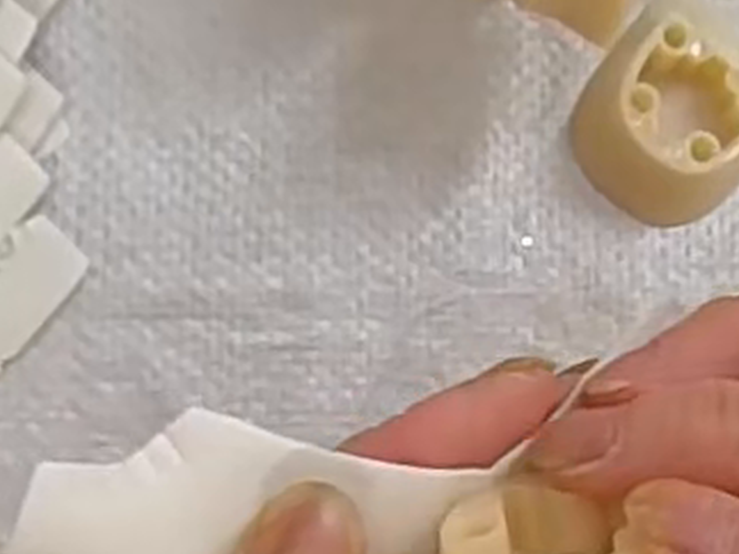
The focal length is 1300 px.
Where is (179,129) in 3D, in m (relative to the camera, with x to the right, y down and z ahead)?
(-0.038, -0.029, 0.280)

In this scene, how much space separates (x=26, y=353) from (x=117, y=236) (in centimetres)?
2.9

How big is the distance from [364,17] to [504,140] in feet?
0.127

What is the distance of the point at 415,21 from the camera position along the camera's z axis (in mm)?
285

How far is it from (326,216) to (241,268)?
0.021 metres

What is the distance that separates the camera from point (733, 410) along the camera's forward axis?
0.527ft

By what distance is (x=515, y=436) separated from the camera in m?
0.177

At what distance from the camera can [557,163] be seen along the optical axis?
11.07 inches

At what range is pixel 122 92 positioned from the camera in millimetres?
281

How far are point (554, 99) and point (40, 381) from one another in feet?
0.398

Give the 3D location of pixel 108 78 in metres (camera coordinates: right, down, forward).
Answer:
(-0.052, -0.039, 0.281)

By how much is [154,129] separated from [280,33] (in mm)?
33

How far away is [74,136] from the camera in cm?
27.8

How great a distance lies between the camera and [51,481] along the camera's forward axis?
160mm

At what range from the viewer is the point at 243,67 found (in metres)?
0.283

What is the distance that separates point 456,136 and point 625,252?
0.044m

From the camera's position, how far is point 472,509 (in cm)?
17.3

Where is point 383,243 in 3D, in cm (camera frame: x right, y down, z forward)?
(0.3, -0.7, 27.7)
